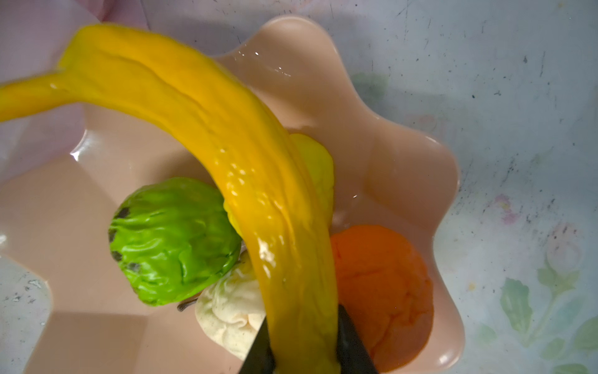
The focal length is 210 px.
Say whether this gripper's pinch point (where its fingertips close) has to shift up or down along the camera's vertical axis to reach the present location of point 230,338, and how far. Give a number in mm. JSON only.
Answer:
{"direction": "down", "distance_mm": 25}

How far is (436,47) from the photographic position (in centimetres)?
16.9

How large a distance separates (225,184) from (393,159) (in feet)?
0.331

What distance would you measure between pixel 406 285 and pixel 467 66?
7.06 inches

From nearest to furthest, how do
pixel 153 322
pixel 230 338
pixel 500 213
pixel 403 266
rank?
pixel 403 266
pixel 230 338
pixel 153 322
pixel 500 213

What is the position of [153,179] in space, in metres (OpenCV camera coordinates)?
(-0.102, -0.010, 0.142)

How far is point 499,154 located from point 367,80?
0.127 metres

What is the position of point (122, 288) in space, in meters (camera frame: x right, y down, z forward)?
(-0.125, 0.060, 0.144)

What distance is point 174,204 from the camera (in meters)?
0.107

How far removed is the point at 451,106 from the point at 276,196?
0.185 meters

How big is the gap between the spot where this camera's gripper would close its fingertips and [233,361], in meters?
0.101

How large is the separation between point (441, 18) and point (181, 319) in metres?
0.298

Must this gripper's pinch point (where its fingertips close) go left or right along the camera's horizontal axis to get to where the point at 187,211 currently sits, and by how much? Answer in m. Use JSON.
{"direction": "left", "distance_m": 0.059}

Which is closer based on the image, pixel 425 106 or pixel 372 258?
pixel 372 258

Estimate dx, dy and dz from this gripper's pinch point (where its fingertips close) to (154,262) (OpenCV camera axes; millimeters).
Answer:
(-69, -21, 5)

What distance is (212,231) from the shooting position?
11.3cm

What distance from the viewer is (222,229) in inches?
4.65

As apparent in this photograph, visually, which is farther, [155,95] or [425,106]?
[425,106]

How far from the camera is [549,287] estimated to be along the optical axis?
0.192m

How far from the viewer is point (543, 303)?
0.193m

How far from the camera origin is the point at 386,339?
0.288 feet

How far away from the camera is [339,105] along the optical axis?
4.82 inches

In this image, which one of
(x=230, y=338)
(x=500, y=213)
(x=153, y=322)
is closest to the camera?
(x=230, y=338)

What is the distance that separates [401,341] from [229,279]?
3.69 inches

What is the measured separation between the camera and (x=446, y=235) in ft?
0.604

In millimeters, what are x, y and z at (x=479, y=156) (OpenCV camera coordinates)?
(149, -31, 178)

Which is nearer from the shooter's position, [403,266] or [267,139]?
[267,139]
